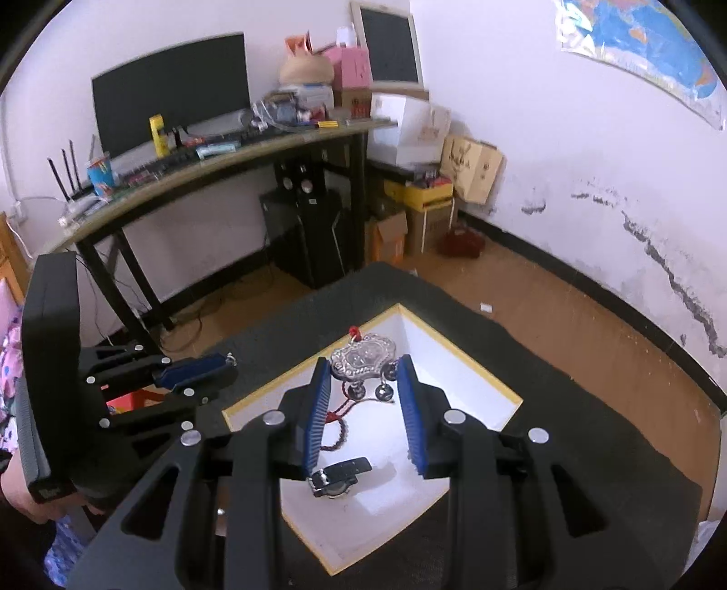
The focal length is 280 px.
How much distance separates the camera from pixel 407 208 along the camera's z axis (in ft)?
4.35

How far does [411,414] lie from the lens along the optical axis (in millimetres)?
86

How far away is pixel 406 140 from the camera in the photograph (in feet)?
3.76

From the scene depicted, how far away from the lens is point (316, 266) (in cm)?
122.3

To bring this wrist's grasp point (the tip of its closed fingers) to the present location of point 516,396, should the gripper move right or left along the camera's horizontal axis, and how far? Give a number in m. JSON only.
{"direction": "right", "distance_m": 0.198}

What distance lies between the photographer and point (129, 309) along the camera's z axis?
61.3 cm

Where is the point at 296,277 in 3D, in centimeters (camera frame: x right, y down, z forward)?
(-34.1, -9.5, 136.1)

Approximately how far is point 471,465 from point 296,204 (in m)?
1.10

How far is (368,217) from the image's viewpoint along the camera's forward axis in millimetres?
1372

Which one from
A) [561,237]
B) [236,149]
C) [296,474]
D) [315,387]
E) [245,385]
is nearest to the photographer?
[296,474]

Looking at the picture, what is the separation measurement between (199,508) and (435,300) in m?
0.60

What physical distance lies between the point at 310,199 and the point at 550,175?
1.22 m

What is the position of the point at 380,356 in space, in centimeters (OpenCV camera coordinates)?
(0.7, 2.7, 12.6)

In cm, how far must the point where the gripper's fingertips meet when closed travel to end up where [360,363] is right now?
1.0

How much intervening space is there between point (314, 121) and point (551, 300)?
1.36 meters

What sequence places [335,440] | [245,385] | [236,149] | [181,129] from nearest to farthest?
[335,440], [245,385], [236,149], [181,129]

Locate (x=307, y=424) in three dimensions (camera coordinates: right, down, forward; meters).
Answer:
(-0.018, 0.039, 0.078)

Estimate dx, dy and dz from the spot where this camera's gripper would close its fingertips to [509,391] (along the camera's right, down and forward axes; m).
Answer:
(0.190, 0.089, 0.187)

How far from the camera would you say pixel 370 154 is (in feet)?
4.09

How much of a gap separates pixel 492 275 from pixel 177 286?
1633 millimetres

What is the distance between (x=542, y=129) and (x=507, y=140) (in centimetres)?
22.7

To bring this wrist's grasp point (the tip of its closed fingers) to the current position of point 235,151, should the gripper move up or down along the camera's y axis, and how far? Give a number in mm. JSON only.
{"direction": "up", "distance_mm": 410}

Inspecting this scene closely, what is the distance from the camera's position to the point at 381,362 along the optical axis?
0.12 m

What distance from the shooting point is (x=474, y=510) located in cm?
4.3

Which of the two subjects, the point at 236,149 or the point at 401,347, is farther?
the point at 236,149

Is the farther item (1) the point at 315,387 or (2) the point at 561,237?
(2) the point at 561,237

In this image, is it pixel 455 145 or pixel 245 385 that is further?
pixel 455 145
